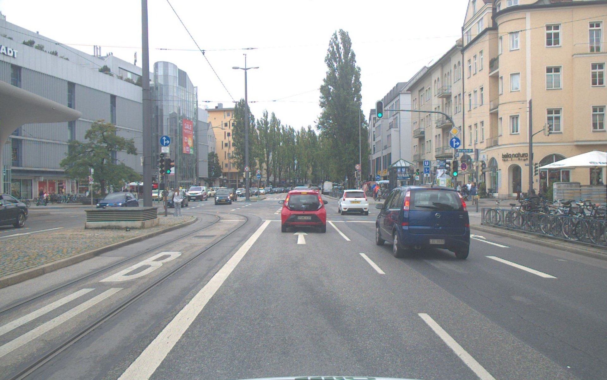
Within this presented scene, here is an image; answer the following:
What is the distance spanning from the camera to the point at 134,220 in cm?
1812

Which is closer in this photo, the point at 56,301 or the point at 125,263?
the point at 56,301

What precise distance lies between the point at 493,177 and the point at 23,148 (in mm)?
60763

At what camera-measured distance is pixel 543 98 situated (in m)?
48.1

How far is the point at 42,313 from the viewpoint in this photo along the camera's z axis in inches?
245

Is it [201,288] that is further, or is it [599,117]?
[599,117]

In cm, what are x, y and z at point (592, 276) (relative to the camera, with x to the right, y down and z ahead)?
(522, 156, 937)

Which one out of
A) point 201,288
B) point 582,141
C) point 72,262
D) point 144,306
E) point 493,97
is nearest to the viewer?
point 144,306

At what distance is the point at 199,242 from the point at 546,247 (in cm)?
972

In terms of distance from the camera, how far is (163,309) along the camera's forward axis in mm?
6423

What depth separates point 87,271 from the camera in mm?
9501

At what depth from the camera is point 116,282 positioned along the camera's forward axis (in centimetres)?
830

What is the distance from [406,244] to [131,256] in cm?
620

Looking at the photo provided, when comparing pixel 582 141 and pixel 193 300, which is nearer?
pixel 193 300

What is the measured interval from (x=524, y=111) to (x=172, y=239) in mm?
41950

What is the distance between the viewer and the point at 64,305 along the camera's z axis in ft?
21.7

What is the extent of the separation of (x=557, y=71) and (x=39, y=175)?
224 ft

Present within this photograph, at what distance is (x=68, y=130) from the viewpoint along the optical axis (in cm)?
7875

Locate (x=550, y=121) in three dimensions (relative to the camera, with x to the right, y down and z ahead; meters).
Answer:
(22.90, -5.88, 48.35)

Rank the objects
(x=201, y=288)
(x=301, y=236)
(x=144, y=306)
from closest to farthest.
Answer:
1. (x=144, y=306)
2. (x=201, y=288)
3. (x=301, y=236)

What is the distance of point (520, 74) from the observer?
160 ft

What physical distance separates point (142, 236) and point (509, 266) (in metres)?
10.3

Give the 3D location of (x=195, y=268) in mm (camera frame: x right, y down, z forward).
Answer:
(-2126, 1464, 9629)
